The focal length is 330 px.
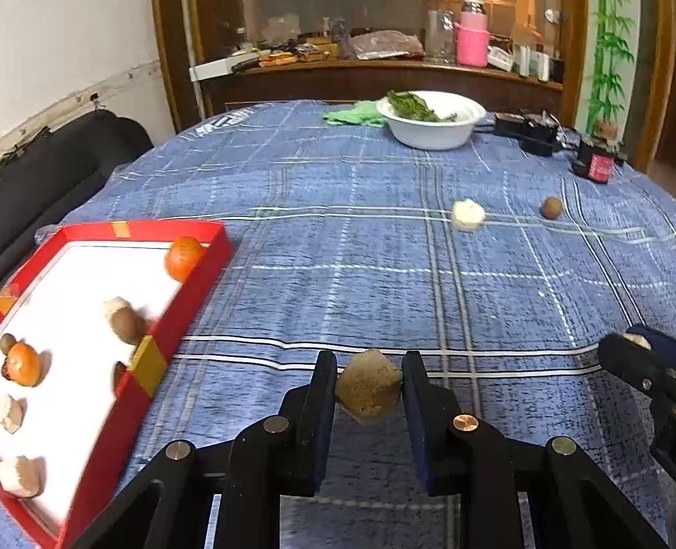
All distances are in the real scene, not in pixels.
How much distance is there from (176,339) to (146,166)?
41.7 centimetres

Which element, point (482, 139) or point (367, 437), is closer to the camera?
point (367, 437)

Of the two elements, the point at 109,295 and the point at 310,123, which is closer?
the point at 109,295

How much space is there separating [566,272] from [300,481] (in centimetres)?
24.0

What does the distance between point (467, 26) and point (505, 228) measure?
0.64 meters

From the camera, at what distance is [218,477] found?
0.217ft

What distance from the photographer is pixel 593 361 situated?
14.7 cm

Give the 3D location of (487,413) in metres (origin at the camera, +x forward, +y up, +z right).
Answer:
(0.140, -0.070, 0.074)

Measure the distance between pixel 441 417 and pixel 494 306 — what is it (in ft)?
0.44

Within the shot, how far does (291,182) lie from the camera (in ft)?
1.08

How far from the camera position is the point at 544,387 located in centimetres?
14.4

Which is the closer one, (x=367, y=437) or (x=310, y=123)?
(x=367, y=437)

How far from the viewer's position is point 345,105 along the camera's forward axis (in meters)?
0.60

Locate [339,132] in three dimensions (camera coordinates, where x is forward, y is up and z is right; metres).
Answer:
(0.467, 0.218, 0.000)

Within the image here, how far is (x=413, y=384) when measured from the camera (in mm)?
96

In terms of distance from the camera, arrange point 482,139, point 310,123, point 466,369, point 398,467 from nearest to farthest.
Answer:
point 398,467, point 466,369, point 482,139, point 310,123

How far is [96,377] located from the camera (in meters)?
0.17

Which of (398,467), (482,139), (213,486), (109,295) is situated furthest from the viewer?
(482,139)

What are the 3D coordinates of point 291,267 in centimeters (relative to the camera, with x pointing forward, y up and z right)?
(23.9, 0.5, -3.4)

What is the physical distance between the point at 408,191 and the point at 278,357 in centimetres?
21.4

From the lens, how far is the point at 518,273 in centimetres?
21.4

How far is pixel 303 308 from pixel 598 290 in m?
0.22

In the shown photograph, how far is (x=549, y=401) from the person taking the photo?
13.7 centimetres
